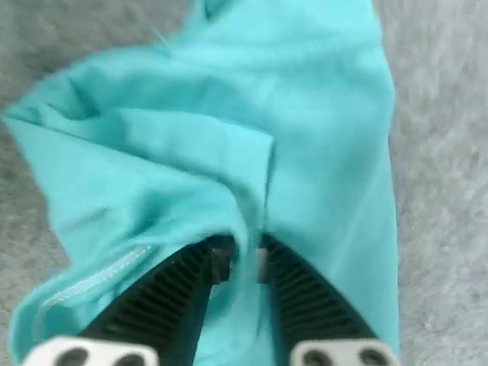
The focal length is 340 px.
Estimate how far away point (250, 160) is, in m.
0.13
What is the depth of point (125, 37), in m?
0.12
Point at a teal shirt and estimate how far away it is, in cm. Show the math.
Position in the image: (305, 114)
Opposite edges: (39, 186), (391, 179)
Size in the image = √((391 - 39)² + (186 - 179)²) = 352 px
Real size ≈ 13.6 cm
Distance = focal length · real size / size in the image = 340 · 13.6 / 352 = 13.1 cm
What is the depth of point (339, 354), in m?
0.07
